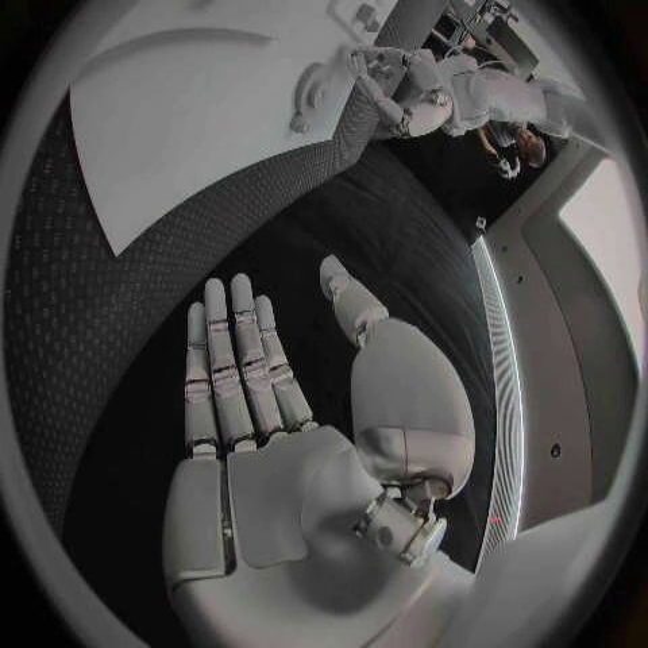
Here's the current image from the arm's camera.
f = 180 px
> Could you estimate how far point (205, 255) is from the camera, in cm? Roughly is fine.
20
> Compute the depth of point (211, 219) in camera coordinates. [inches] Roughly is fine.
7
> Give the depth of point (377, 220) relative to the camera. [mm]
483
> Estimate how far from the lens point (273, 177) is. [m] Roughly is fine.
0.23
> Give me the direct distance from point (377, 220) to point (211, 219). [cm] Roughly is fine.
45
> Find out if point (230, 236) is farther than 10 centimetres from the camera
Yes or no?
Yes
